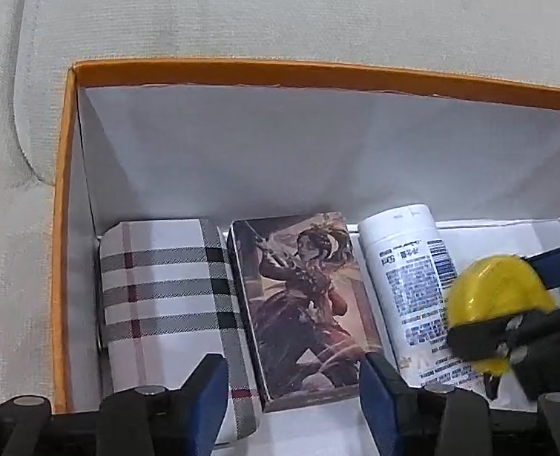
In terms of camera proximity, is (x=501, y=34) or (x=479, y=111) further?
(x=501, y=34)

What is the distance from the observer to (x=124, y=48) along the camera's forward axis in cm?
29.5

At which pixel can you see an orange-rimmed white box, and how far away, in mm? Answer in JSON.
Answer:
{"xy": [369, 77], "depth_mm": 206}

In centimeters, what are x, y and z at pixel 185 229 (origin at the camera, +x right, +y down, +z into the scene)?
(-4.3, 0.0, 24.9)

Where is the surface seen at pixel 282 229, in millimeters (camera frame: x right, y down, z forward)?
(1, 1, 256)

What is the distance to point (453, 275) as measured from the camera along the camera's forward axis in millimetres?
267

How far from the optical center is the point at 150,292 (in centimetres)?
22.9

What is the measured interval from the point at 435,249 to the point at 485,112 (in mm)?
72

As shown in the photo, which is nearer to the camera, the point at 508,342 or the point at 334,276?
the point at 508,342

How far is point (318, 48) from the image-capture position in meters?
0.319

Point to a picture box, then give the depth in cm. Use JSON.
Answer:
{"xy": [305, 304], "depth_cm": 24.0}

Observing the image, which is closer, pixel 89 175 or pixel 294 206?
pixel 89 175

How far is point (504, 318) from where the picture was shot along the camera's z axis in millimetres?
198

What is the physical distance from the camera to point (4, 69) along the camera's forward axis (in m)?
0.344

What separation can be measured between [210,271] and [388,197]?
0.096m

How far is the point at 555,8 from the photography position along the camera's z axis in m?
0.393

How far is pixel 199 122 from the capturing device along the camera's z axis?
0.209m

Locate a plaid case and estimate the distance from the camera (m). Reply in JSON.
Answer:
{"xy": [165, 304], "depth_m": 0.228}

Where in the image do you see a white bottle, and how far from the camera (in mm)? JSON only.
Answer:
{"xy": [409, 274], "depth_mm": 258}

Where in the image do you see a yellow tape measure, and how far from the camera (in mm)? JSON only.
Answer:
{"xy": [498, 296], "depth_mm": 229}

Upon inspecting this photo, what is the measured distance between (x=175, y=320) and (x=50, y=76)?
0.167m

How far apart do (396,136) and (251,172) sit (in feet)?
0.211
